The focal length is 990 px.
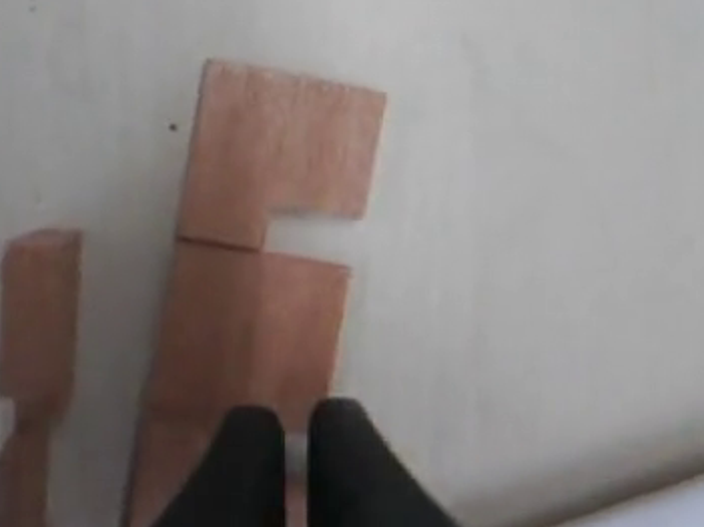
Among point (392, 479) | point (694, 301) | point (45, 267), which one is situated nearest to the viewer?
point (392, 479)

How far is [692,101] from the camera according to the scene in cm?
14.7

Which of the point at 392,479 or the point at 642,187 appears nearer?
the point at 392,479

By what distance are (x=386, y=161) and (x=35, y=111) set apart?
0.161 feet

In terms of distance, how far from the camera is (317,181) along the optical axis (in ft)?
0.455

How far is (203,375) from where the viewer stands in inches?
5.43

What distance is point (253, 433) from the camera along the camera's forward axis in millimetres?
106

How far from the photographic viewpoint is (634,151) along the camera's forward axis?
147 millimetres

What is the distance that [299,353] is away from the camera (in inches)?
5.52

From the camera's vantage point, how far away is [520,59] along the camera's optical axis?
5.60 inches

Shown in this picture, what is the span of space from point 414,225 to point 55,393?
2.19 inches

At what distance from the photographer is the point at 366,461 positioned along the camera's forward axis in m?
0.100

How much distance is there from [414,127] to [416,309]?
0.026 meters

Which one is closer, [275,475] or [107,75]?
[275,475]

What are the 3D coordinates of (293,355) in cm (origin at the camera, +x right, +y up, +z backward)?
(-0.8, -1.3, -14.0)

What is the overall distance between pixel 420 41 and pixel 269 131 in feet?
0.081

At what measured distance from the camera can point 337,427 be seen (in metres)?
0.108

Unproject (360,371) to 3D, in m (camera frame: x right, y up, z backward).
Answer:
(0.001, -0.016, -0.144)

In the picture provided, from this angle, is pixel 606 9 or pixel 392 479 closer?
pixel 392 479

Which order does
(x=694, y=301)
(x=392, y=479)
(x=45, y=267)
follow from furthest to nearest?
(x=694, y=301) → (x=45, y=267) → (x=392, y=479)

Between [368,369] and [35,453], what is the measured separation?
0.048m

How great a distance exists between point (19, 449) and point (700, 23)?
0.113 meters

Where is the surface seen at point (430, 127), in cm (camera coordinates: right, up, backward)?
(1.1, 1.9, -14.1)
